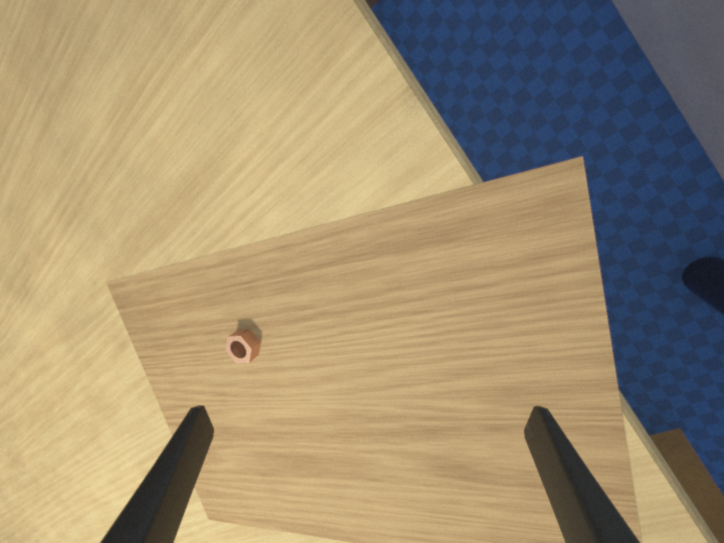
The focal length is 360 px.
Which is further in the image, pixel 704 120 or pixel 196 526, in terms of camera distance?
pixel 704 120

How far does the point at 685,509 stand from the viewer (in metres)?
0.17

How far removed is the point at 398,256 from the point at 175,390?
0.22 m

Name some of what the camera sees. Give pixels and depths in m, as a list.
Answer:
- nut (238, 348): 0.244 m

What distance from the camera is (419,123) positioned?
0.545 feet

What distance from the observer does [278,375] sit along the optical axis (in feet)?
0.80

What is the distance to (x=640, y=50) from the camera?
2.477ft

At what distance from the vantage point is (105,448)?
356 millimetres

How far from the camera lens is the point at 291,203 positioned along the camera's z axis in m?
0.20

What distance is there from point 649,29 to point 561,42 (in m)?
0.16

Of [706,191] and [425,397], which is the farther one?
[706,191]

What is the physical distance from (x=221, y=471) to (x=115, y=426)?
12.4 centimetres

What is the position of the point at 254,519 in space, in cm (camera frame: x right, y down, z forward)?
(-8.9, 20.5, 29.9)

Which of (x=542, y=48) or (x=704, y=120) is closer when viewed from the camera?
(x=704, y=120)

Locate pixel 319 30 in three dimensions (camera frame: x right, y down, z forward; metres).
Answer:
(-0.020, -0.114, 0.170)

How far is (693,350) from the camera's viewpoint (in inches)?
34.40

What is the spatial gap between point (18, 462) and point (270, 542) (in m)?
0.37

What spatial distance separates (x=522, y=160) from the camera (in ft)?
2.92
